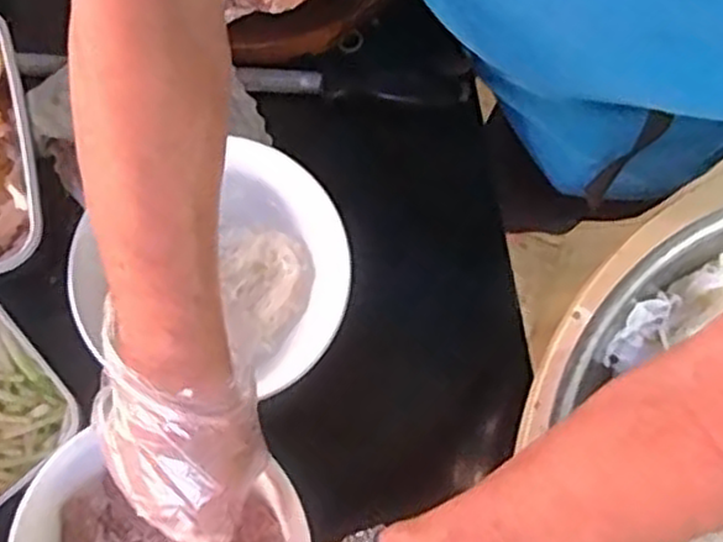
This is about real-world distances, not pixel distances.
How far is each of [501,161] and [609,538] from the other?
0.353 m

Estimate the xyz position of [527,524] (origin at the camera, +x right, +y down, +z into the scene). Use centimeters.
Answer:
(7.7, 12.1, 39.3)

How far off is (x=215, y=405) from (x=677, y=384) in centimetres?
22.6

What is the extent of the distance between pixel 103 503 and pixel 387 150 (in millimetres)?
355

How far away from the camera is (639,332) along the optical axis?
0.533 meters

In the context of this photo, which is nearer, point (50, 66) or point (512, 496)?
point (512, 496)

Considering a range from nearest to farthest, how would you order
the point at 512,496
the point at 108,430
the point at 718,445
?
the point at 718,445 → the point at 512,496 → the point at 108,430

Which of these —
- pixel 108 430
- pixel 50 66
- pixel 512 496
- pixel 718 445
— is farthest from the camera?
pixel 50 66

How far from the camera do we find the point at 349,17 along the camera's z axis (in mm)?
643

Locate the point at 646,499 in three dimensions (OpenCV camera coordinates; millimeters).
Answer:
(125, 101, 373)

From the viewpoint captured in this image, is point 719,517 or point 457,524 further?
point 457,524

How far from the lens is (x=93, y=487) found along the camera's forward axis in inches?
21.30

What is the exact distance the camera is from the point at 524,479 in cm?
39.8

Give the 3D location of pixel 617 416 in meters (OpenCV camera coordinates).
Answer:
(0.115, 0.066, 0.380)

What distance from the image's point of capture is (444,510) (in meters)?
0.423

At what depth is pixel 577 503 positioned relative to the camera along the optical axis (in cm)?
38.5

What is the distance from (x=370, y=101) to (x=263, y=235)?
0.491 ft

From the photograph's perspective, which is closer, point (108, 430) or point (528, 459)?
point (528, 459)

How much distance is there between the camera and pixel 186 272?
0.401 meters

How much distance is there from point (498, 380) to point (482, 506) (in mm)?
273

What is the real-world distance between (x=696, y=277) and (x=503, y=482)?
21.3 centimetres

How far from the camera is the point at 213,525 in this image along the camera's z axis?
0.461m

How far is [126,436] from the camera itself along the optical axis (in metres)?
0.438
